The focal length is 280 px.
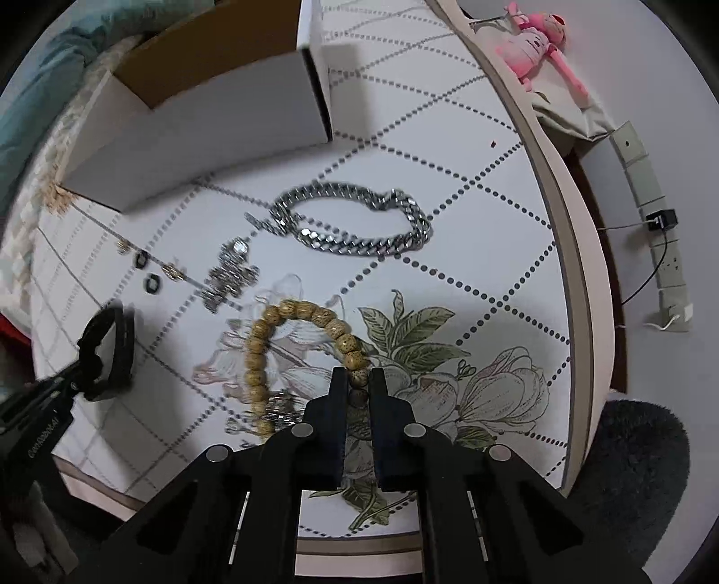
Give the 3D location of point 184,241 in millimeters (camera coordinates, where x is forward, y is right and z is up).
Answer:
(146, -108, 40)

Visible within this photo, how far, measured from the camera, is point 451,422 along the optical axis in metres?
0.130

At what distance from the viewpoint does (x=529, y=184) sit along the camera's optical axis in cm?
13.2

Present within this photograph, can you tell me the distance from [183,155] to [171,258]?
0.212 feet

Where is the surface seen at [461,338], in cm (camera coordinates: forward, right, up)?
(13.2, 5.2, -1.6)

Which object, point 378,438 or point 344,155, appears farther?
point 344,155

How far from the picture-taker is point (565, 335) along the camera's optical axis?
5.00 inches

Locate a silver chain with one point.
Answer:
(354,220)

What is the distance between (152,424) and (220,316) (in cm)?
10.3

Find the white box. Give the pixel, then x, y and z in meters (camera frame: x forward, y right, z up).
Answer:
(202, 112), at (0.091, -0.072, 0.090)

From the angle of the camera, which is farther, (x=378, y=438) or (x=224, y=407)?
(x=224, y=407)

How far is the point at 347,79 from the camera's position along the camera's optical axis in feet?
0.473

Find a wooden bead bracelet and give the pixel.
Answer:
(296, 351)

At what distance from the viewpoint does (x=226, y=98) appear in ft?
0.286

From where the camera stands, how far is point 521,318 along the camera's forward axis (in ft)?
0.425

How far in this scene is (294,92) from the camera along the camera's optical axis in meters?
0.096

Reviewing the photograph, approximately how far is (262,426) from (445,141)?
0.192m

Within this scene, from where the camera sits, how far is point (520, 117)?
138 millimetres

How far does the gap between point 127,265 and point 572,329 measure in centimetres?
29.7

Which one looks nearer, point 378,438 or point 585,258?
point 378,438
